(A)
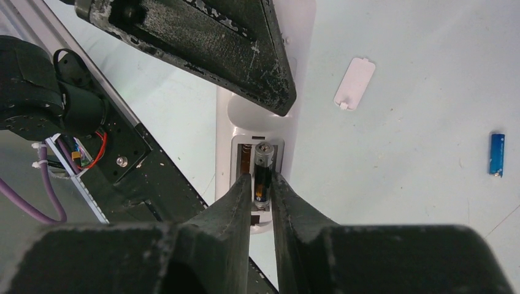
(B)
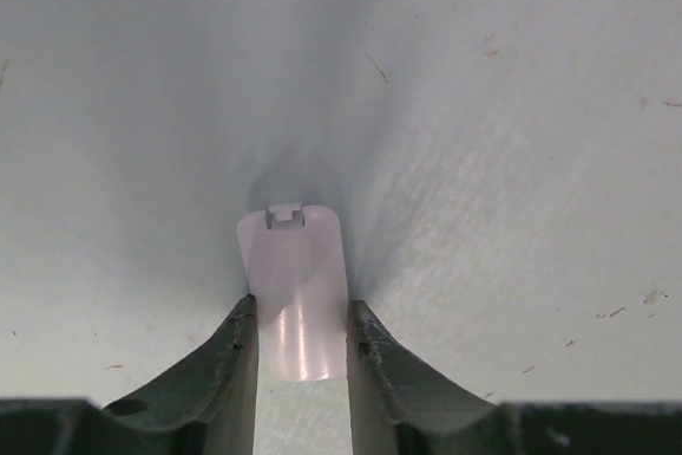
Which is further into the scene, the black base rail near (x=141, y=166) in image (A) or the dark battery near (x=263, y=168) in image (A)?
black base rail
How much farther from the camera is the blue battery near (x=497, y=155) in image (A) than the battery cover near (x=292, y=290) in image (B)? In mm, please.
122
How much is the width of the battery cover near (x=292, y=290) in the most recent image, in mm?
26
